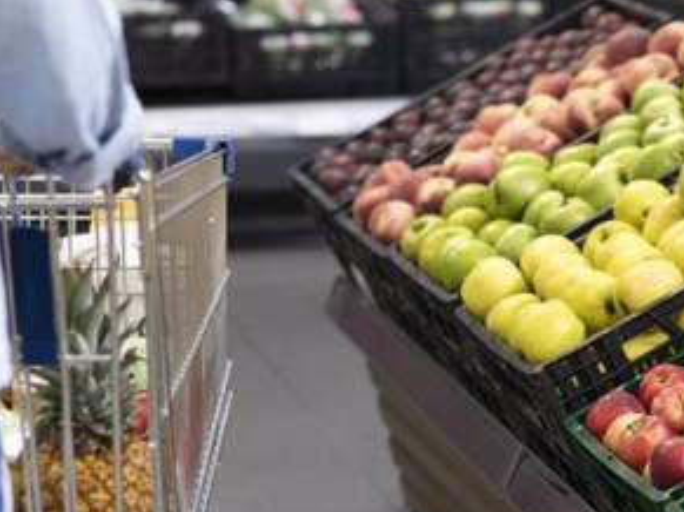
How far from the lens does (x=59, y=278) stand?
8.73 feet

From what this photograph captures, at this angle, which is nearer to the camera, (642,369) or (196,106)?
(642,369)

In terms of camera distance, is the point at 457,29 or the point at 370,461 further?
the point at 457,29

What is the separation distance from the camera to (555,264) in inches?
147

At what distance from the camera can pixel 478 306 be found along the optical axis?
3850mm

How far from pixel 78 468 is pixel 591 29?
2.48 metres

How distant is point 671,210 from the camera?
3806 mm

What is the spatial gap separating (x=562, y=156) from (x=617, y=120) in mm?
132

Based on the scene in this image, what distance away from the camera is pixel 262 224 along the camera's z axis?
7.32m

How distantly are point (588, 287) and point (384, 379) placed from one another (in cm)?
121

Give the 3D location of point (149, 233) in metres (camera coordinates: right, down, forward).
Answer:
(-0.23, -0.03, 2.65)

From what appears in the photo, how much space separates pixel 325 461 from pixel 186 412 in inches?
90.4

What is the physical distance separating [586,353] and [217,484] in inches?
73.8

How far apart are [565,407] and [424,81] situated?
3960 millimetres

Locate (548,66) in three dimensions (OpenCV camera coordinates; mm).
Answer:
(464, -425, 4961)

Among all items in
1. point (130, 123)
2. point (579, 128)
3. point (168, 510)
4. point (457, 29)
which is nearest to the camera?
point (130, 123)

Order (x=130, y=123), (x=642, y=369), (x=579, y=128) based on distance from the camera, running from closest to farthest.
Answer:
(x=130, y=123) → (x=642, y=369) → (x=579, y=128)

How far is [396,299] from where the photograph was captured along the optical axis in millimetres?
4469

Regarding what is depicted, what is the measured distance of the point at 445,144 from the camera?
479 cm

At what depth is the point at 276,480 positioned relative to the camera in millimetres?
5120

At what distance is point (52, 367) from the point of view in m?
2.93

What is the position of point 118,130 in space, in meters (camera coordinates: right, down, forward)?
(-0.21, -0.12, 2.06)

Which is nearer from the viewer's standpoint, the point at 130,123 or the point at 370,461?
the point at 130,123
